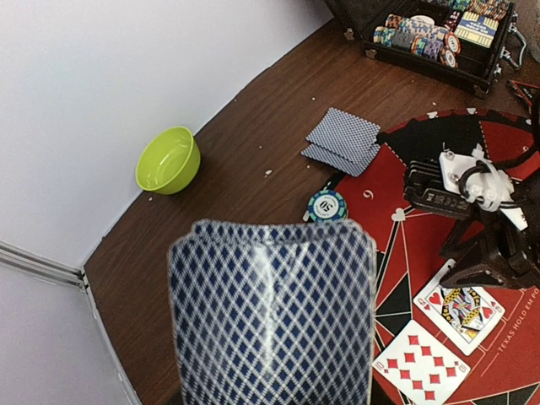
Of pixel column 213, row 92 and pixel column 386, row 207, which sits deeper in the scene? Pixel column 213, row 92.
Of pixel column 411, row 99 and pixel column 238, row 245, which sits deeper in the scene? Pixel column 411, row 99.
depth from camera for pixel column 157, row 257 15.3 inches.
